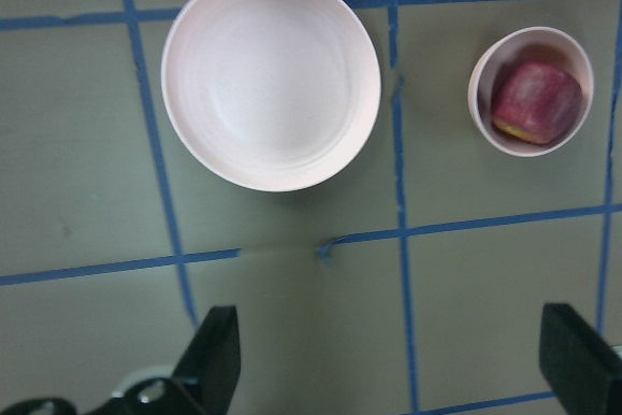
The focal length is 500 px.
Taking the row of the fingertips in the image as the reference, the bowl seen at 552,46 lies above it.
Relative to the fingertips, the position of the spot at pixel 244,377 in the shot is lower.
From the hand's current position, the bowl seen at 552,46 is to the right.
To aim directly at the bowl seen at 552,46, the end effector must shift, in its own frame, up.
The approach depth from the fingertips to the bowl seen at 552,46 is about 36.4 centimetres.
